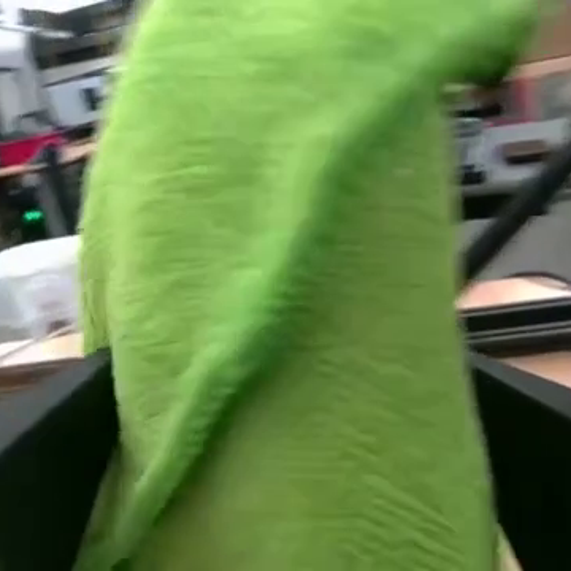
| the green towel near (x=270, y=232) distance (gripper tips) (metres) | 0.043 |
